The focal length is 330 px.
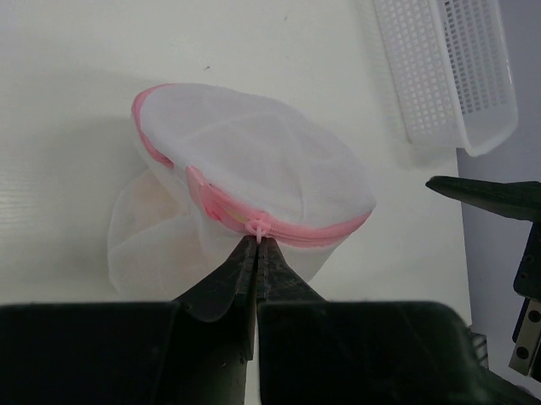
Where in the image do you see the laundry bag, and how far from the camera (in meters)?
[279, 164], 0.170 meters

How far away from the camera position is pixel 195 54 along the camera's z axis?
1.099 feet

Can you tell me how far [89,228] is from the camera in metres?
0.265

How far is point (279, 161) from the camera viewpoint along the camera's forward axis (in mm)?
172

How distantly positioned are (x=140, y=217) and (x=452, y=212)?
23.85 inches

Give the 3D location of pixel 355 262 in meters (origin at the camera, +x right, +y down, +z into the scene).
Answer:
(0.119, 0.084, 0.464)

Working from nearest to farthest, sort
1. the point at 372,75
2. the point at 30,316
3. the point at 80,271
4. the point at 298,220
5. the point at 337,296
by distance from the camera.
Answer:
the point at 30,316
the point at 298,220
the point at 80,271
the point at 337,296
the point at 372,75

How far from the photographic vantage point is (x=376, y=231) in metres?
0.499

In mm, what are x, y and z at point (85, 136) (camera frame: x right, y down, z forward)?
(-149, -53, 268)

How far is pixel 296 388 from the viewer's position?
0.029 metres

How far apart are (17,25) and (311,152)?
0.240 metres

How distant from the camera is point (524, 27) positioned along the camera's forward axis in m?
0.642

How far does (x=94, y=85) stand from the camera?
276 mm

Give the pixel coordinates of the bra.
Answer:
(155,192)

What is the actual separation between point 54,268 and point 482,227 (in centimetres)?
75.1

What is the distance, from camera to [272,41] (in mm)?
400

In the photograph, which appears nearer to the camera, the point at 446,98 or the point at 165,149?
the point at 165,149

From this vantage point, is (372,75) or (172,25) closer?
(172,25)

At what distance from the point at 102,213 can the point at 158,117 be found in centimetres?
13.5
